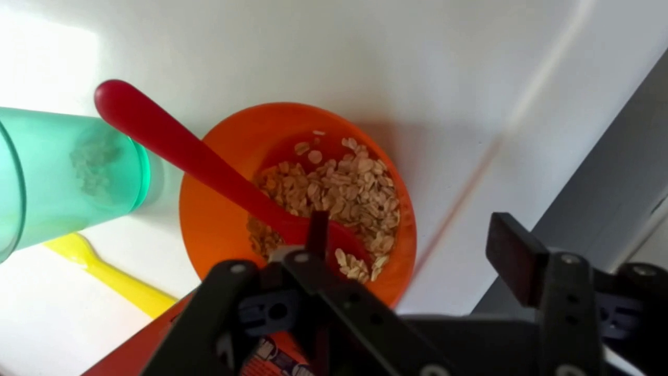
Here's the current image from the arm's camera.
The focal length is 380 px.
<question>I want the depth gap: how far behind the teal cup @ (73, 172) is the yellow utensil @ (122, 279)? [cm]</question>
<answer>8.2 cm</answer>
<question>I want the depth gap: how far behind the point at (236, 278) is the point at (464, 121)? [cm]</question>
<answer>8.2 cm</answer>
<question>Guess how far the point at (455, 160) is from the lens. [cm]</question>
<answer>19.5 cm</answer>
